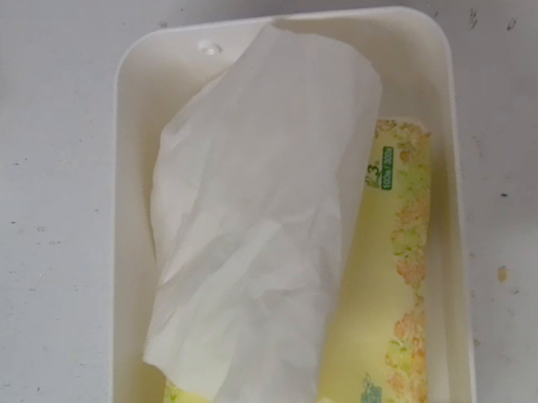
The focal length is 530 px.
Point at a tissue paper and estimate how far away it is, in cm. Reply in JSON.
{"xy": [259, 175], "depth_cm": 17.7}
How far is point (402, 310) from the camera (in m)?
0.187
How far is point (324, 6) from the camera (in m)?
0.260
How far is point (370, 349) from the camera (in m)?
0.188
